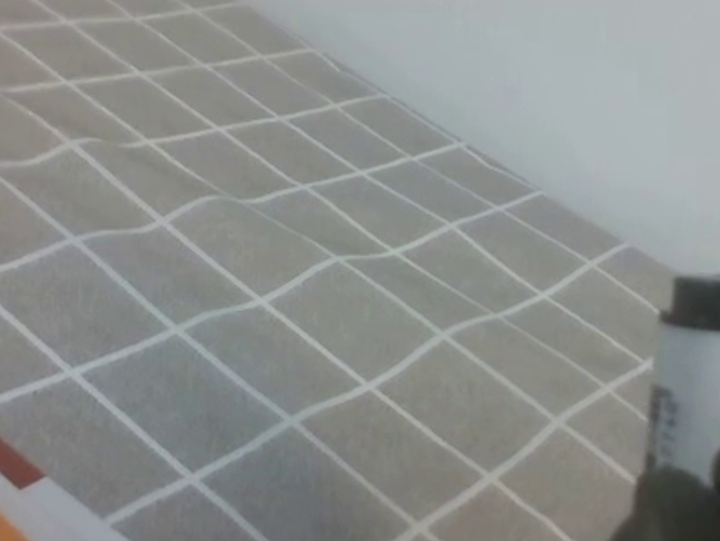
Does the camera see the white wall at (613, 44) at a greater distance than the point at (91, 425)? Yes.
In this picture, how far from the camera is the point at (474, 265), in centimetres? 43.3 centimetres.
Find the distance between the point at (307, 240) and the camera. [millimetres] 406 millimetres.
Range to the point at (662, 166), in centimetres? 49.6 centimetres.
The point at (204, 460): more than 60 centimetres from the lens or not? No.
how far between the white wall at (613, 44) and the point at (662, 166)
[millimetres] 58 millimetres.
